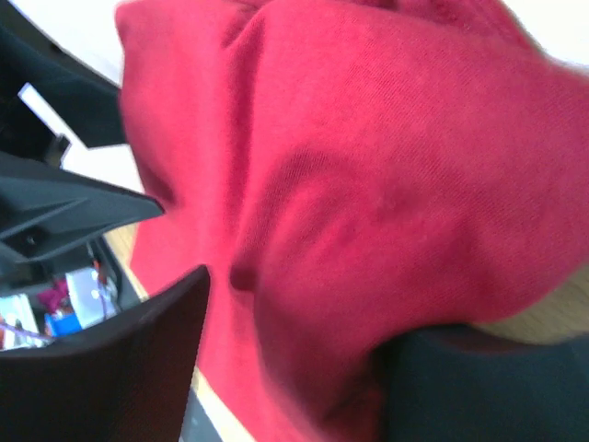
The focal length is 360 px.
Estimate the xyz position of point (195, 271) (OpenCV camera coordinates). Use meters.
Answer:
(-0.038, 0.018, 0.136)

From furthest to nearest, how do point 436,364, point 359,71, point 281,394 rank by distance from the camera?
point 281,394 > point 359,71 > point 436,364

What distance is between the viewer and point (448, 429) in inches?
2.63

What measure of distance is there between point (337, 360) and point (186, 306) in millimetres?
52

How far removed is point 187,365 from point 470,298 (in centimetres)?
8.8

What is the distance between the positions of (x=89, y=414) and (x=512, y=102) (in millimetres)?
103

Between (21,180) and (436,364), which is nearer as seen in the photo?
(436,364)

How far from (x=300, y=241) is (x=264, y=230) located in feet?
0.072

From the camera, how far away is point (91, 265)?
0.529m

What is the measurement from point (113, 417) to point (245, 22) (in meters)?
0.124

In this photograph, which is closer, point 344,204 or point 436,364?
point 436,364

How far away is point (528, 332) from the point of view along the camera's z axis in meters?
0.103

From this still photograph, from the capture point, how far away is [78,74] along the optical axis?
200 millimetres

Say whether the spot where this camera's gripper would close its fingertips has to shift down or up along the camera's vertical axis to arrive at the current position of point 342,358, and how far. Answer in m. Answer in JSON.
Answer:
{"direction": "down", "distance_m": 0.024}

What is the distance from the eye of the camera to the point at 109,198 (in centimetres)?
17.6

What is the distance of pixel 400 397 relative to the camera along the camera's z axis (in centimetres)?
9.0

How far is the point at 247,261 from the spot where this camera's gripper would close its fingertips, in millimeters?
15

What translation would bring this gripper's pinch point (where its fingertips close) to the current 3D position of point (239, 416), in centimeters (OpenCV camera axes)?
(-2.5, 8.5, 4.4)

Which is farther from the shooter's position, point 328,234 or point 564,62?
point 328,234

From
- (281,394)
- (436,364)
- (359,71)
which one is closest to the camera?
(436,364)

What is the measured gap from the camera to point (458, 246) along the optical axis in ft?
0.289

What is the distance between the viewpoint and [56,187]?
0.547 ft

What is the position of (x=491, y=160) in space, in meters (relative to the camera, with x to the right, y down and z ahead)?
(0.043, -0.014, 0.079)

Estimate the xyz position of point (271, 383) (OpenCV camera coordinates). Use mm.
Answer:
(-11, 69, 154)

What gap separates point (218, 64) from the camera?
0.446 feet

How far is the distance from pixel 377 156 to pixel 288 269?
0.053 m

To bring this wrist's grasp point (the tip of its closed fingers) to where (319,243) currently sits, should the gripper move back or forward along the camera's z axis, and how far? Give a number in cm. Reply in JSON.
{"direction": "back", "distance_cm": 3.3}
